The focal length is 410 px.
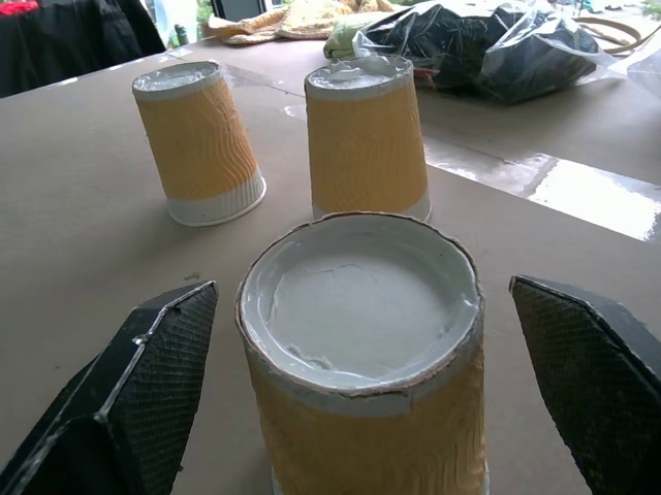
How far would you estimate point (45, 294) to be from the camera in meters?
0.231

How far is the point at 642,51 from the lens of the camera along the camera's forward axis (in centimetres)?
37.5

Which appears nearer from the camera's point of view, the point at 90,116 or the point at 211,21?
the point at 90,116

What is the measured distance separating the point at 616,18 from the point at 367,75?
420 millimetres

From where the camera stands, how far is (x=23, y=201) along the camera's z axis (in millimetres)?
330

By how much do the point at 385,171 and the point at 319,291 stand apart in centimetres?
12.8

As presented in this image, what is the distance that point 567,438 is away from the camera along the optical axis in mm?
77

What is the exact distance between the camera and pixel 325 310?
0.298 feet

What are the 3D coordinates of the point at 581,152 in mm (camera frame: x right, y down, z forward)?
(178, -67, 275)

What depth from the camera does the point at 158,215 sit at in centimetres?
28.4

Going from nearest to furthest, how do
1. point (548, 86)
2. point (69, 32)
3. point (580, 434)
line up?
point (580, 434), point (548, 86), point (69, 32)

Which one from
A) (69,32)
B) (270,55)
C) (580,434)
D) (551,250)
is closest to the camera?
(580,434)

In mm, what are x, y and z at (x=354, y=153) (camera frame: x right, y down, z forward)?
(16, -49, 207)

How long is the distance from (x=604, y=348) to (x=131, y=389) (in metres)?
0.076

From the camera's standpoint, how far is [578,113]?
0.323 m

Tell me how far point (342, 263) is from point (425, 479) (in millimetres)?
51

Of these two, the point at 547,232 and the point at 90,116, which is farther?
the point at 90,116

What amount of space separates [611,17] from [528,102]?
8.44 inches

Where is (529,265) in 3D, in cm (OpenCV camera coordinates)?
(10.1, 0.8, 19.7)

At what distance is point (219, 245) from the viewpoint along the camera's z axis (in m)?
0.245

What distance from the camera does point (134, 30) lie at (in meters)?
0.991

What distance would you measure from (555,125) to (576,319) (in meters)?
0.295

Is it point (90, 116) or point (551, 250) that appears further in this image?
point (90, 116)
